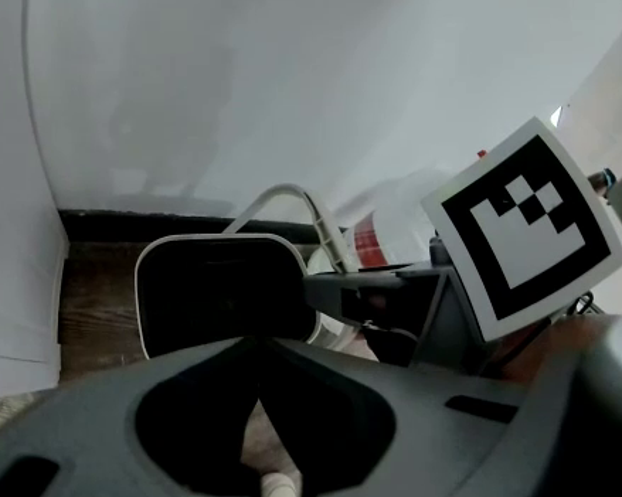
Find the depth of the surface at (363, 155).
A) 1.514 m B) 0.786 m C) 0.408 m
C)

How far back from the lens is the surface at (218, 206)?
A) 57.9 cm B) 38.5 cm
B)

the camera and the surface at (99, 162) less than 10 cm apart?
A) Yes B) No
B)

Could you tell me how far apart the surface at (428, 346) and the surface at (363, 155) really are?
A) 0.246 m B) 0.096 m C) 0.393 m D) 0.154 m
C)

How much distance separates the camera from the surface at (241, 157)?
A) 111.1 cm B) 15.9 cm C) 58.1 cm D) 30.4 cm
D)

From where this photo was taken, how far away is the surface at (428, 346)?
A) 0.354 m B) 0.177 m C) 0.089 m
C)

